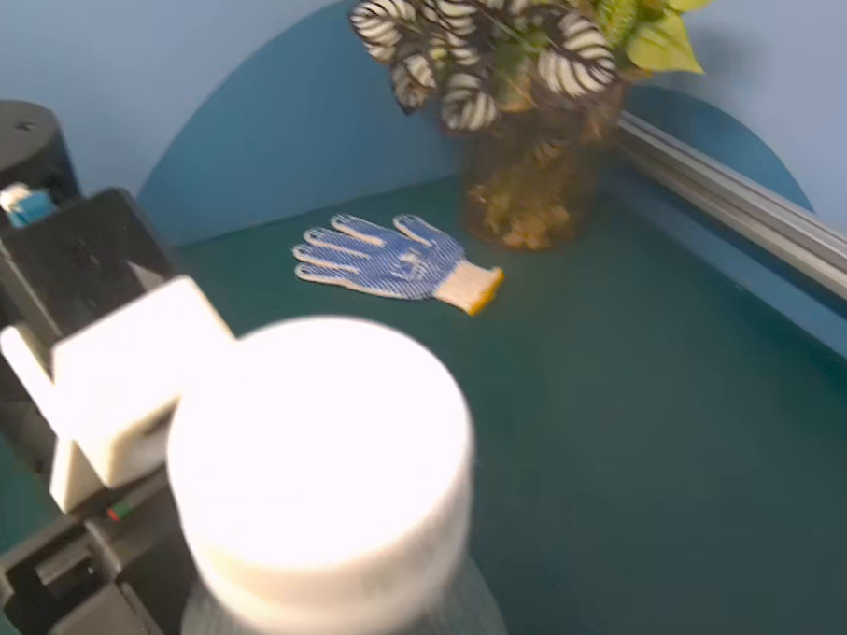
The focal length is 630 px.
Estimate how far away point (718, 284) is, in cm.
62.3
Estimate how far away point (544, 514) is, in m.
0.451
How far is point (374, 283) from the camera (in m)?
0.654
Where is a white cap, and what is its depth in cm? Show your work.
Location: (323, 444)
Edge pixels: (171, 482), (471, 482)
Size in pixels = 471 - 171 = 300 px
True size ≈ 3.6 cm
Depth = focal length × true size / size in pixels = 630 × 3.6 / 300 = 7.6 cm
